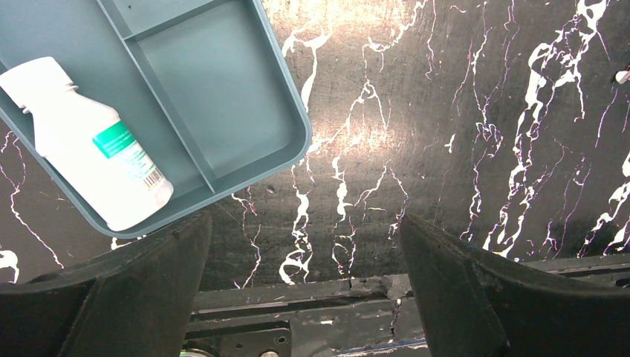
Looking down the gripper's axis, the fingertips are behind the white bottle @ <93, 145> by 1.7 inches.
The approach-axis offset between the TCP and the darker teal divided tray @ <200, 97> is 3.9 inches.
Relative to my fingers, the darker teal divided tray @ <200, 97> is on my left.
